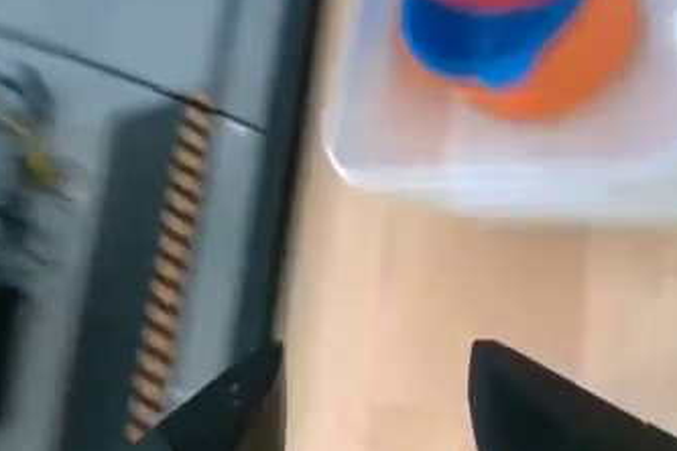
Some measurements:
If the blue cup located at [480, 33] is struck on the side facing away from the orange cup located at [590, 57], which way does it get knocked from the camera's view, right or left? Right.
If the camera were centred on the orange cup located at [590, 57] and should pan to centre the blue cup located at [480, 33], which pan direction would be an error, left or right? Right.
